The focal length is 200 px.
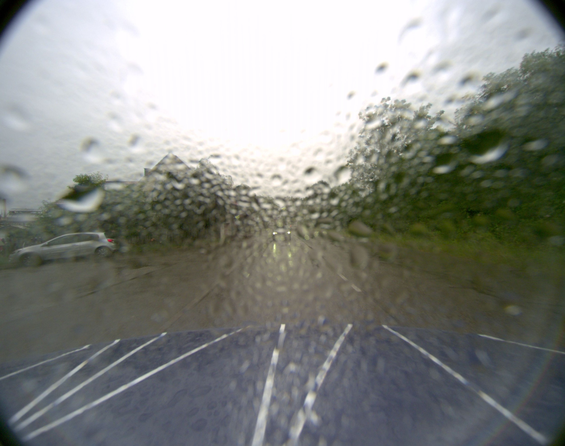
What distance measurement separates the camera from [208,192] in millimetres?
15198

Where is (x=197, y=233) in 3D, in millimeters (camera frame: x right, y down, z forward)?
(-7231, 692, 16575)

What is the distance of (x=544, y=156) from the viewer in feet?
22.7

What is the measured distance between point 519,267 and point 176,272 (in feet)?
36.4

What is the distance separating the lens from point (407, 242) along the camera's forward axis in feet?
37.1

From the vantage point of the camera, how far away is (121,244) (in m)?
13.6

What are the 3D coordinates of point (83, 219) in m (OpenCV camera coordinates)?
(-11.89, -0.35, 11.77)

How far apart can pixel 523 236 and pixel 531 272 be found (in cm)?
219

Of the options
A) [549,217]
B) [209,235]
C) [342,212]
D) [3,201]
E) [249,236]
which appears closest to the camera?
[549,217]

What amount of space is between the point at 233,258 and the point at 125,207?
10.7m

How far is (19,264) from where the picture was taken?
9.34m

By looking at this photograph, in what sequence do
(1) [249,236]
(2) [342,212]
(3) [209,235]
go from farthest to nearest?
(2) [342,212] > (1) [249,236] > (3) [209,235]

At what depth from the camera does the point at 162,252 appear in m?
14.4

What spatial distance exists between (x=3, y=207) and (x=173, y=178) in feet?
28.1

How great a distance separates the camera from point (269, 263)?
846 centimetres

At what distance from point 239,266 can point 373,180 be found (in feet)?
58.5

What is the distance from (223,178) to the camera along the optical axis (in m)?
17.2

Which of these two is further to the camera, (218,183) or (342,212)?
(342,212)

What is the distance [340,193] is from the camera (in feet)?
112

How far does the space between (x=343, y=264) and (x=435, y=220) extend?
7.49 m

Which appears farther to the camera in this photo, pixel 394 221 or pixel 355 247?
pixel 394 221

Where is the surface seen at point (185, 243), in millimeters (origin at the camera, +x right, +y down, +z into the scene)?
(-7794, 1464, 15789)

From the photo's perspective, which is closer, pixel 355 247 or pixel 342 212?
pixel 355 247
